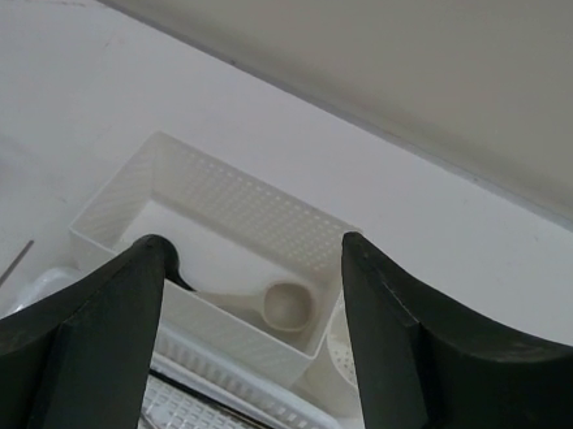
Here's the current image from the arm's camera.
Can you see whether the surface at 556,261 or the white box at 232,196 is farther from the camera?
the surface at 556,261
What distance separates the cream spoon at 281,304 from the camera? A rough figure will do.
18 inches
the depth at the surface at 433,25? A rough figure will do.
21 inches
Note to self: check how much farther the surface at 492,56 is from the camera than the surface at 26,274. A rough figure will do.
3 inches
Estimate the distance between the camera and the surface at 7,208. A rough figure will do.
19 inches
